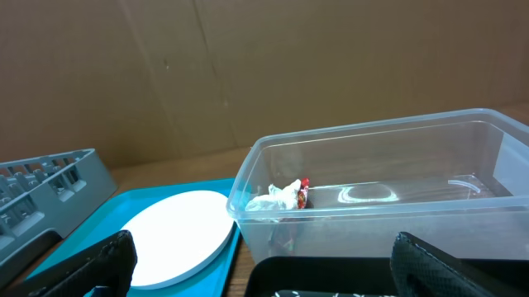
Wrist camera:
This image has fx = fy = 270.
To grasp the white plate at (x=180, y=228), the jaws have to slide left.
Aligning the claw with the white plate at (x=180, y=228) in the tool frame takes 12.8 cm to the left and 21.5 cm down.
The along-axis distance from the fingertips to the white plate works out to 25.3 cm.
